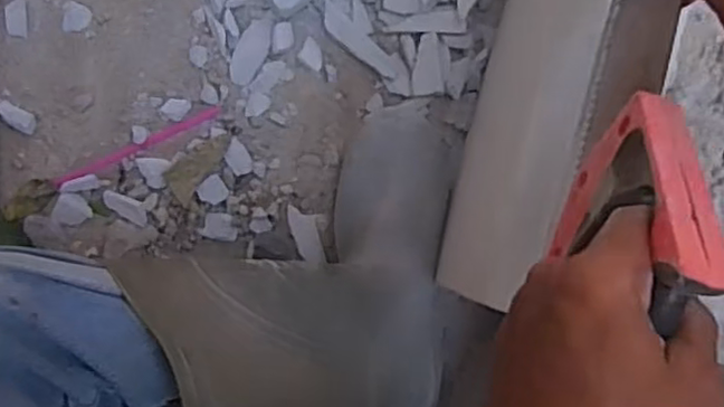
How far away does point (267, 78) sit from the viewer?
0.667 meters

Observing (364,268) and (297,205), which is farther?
(297,205)

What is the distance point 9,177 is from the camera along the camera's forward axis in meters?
0.677

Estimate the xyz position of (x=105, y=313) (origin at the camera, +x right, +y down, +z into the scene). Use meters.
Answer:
(-0.142, 0.061, 0.379)

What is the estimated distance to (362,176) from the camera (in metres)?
0.647

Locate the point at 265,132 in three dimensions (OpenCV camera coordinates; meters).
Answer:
(-0.094, -0.067, 0.671)

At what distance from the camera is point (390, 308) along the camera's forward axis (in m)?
0.594

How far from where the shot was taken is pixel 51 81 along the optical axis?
0.669 meters

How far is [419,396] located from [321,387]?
0.111 m

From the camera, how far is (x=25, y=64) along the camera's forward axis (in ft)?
2.193

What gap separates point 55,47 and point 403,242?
388 mm

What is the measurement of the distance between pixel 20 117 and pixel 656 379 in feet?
1.977

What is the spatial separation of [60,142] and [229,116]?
0.175 meters

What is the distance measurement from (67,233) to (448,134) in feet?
1.230

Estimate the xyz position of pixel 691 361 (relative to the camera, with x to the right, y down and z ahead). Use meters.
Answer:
(0.119, 0.059, 0.302)

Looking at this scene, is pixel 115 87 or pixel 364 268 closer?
pixel 364 268

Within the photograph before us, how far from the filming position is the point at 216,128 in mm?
663

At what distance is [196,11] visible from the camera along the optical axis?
66.4 centimetres

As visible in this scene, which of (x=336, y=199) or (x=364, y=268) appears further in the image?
(x=336, y=199)

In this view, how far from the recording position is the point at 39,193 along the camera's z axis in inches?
26.21

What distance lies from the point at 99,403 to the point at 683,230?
0.279 m
